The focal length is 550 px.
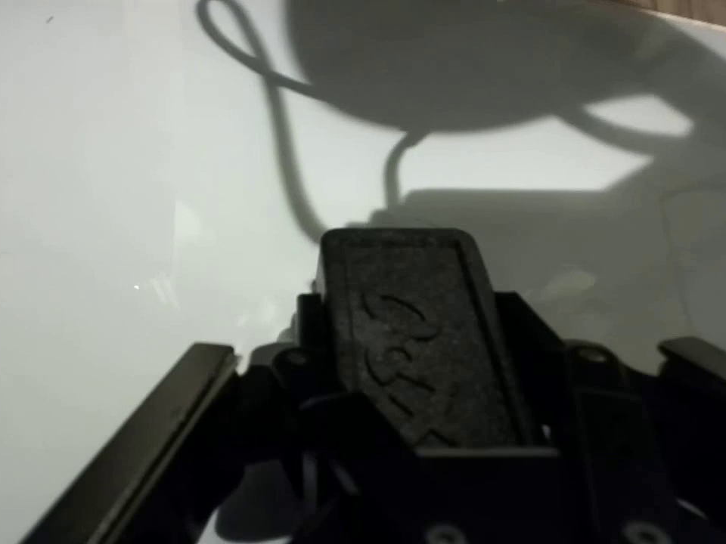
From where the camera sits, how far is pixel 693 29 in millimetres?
474

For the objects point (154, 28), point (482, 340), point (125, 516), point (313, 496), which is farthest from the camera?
point (154, 28)

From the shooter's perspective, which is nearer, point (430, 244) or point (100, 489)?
point (100, 489)

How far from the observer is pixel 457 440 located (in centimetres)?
12.5

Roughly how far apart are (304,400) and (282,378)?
0.036 feet

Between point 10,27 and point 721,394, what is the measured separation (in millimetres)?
371

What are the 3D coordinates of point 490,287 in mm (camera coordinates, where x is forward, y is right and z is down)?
(158, 35, 4)

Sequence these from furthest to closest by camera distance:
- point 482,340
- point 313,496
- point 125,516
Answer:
point 482,340 → point 313,496 → point 125,516

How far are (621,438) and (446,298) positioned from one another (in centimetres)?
6.6

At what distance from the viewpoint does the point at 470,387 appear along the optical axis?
13.5 centimetres

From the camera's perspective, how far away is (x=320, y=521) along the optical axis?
81 millimetres

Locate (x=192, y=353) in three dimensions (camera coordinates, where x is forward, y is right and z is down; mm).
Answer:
(117, -37, 18)

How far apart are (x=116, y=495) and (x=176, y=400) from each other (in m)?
0.03

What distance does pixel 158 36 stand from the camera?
1.068 ft

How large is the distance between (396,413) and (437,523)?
5.7 cm

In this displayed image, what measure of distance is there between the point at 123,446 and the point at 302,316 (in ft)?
0.21

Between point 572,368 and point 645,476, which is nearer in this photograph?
point 645,476

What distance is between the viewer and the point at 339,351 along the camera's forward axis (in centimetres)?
13.6

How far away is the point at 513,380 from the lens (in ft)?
0.45

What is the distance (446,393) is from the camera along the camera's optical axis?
0.13m

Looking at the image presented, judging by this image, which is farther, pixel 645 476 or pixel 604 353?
pixel 604 353

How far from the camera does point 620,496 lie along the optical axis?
79 millimetres

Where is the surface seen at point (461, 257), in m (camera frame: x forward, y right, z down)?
(0.165, 0.029, -0.004)
